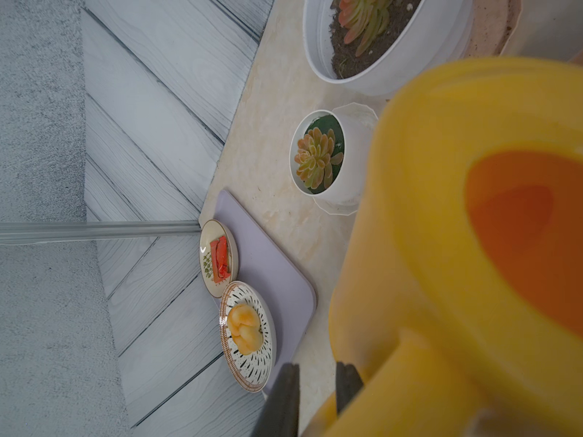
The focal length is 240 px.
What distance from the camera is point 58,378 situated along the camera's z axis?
477mm

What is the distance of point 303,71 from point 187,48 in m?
0.241

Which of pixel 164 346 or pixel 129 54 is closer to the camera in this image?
pixel 129 54

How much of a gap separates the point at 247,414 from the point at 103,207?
0.580 m

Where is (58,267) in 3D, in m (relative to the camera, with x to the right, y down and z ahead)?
(-0.523, 0.105, 0.591)

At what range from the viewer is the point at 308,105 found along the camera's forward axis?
0.379 metres

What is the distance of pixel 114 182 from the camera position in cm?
61.7

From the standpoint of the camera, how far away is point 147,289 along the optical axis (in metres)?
0.620

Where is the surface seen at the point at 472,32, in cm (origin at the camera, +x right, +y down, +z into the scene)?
(16.3, -15.5, 21.5)

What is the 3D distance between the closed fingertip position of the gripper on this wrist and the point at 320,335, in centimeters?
29.7

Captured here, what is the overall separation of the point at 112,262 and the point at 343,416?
2.411 ft

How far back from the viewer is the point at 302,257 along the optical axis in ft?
1.289

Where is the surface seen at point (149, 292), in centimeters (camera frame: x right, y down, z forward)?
(-34.4, 17.3, 61.8)

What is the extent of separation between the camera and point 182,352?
22.22 inches

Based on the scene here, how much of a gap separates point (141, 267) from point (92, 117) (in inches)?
12.93

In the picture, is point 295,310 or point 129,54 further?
point 129,54

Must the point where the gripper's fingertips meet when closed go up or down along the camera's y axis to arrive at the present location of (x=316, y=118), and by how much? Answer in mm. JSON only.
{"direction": "up", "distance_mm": 158}

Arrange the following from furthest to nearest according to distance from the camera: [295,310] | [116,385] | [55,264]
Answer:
[55,264]
[116,385]
[295,310]

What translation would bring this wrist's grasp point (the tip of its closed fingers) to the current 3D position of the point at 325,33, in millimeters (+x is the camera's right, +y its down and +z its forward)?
(25, -214, 139)

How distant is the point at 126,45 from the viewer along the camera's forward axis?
17.93 inches

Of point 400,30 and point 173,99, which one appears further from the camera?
point 173,99

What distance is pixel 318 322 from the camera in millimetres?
366

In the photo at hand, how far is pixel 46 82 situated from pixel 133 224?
12.81 inches

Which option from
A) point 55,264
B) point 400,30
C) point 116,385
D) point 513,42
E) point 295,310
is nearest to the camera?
point 400,30

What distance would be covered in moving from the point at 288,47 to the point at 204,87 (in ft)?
0.685

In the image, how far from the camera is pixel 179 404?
511mm

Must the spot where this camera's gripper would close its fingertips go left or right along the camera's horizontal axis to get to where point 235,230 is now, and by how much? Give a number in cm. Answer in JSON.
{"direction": "left", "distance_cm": 12.7}
